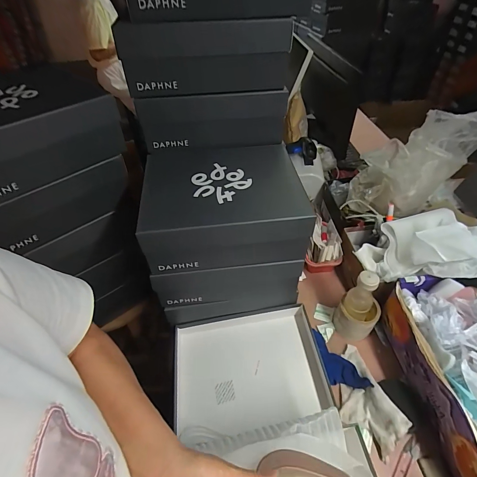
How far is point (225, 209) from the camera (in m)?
0.545
